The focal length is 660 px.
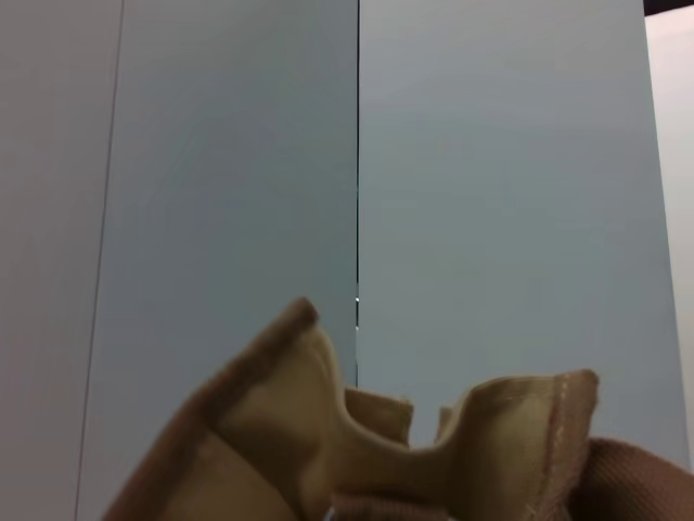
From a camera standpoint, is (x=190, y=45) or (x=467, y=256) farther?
(x=467, y=256)

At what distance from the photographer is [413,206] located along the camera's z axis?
88.5 cm

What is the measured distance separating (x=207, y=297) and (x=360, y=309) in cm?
26.6

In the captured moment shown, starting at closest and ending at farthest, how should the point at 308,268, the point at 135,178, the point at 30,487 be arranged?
the point at 30,487, the point at 135,178, the point at 308,268

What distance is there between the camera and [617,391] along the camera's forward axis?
0.85 metres

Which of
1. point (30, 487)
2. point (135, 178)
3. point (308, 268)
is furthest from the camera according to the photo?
point (308, 268)

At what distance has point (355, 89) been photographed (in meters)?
0.95

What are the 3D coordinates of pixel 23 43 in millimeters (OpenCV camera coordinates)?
(-236, -164, 497)

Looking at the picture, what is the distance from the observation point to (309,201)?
80.9 centimetres

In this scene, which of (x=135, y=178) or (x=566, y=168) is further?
(x=566, y=168)

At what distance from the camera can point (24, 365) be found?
470mm

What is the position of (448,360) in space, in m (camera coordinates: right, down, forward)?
(0.139, 0.125, 0.845)

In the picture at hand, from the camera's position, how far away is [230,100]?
2.316 feet

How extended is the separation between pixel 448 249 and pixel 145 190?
42.9cm

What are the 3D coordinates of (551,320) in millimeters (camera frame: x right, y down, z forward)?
(276, 75, 868)

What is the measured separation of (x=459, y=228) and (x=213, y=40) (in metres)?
0.39

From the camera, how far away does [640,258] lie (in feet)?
2.94

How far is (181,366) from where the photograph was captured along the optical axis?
59.7cm

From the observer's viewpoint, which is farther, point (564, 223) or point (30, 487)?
point (564, 223)

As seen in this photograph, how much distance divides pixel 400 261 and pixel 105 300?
0.42 metres

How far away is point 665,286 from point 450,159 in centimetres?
33.2

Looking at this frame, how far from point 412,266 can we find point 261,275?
0.781ft

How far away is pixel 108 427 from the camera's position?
524mm
